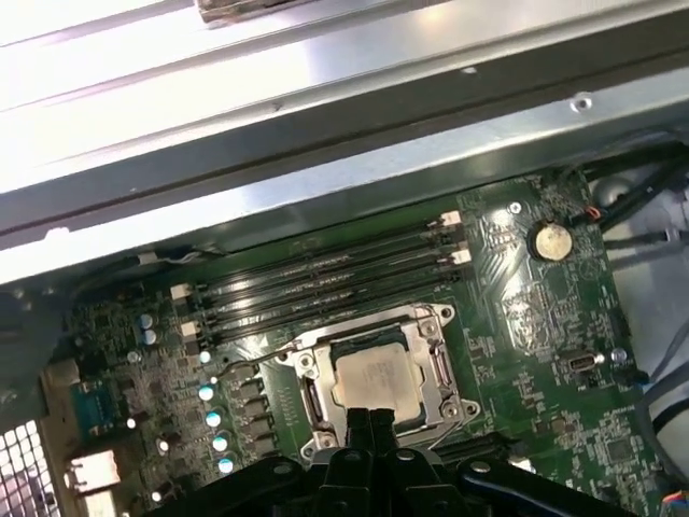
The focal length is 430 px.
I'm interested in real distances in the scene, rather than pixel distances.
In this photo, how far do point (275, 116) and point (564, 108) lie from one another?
6.2 cm

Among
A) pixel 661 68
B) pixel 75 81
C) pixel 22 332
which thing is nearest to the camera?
pixel 661 68

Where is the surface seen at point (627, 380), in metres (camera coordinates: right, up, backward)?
(0.153, -0.063, -0.227)

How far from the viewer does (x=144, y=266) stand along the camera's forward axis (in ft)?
0.698

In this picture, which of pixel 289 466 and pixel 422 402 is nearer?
pixel 289 466

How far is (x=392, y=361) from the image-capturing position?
0.230 metres

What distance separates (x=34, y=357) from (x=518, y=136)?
0.670 feet

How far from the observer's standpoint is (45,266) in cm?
9.2

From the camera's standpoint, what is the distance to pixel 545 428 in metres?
0.237

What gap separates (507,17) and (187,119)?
0.208 meters

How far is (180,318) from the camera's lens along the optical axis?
23.9 centimetres

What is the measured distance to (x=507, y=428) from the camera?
0.237 m

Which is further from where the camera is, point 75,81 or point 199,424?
point 75,81

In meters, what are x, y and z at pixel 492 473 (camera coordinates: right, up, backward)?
(0.037, -0.052, -0.104)

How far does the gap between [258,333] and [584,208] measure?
0.194m

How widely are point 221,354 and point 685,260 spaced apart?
0.907 feet

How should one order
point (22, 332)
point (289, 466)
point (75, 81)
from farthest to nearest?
point (75, 81) → point (22, 332) → point (289, 466)

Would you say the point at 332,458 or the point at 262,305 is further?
the point at 262,305

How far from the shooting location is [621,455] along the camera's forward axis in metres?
0.237

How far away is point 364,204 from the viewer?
203 mm

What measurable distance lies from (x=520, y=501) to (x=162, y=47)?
0.294m

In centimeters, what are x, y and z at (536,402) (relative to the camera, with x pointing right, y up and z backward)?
(10.9, -7.8, -23.8)

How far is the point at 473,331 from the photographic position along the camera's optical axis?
0.781 ft
